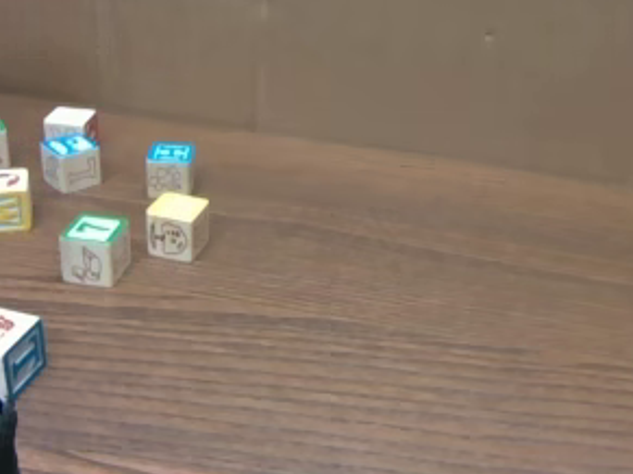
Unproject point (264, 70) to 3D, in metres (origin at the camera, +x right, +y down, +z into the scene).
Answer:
(-0.045, -0.148, 0.624)

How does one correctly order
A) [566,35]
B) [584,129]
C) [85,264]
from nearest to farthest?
[85,264]
[566,35]
[584,129]

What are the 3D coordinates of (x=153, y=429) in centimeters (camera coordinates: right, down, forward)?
(-7.3, 8.7, 34.2)

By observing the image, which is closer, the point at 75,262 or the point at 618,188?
the point at 75,262

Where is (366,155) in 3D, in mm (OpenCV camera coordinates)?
(46, -73, 620)

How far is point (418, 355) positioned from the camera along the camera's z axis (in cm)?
39.5

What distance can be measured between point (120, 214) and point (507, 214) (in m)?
0.288

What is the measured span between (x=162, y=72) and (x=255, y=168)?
14.4 centimetres

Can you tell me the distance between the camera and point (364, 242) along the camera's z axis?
0.495 metres

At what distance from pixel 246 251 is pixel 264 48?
0.223 meters

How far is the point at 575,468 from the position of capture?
0.332 meters

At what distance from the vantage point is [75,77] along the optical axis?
2.195 ft

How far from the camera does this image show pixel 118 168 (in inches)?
22.32

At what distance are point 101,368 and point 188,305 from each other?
6.4 centimetres

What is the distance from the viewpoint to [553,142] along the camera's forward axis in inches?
23.79

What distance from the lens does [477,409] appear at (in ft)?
1.184

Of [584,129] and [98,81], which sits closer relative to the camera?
[584,129]

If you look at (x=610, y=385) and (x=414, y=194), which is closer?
(x=610, y=385)

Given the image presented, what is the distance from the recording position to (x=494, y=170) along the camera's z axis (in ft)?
2.005

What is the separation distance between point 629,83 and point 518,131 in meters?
0.102

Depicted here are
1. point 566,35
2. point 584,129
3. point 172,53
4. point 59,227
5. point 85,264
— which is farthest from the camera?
point 172,53

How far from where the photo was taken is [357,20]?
0.585 metres

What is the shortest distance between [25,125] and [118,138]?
0.083 m
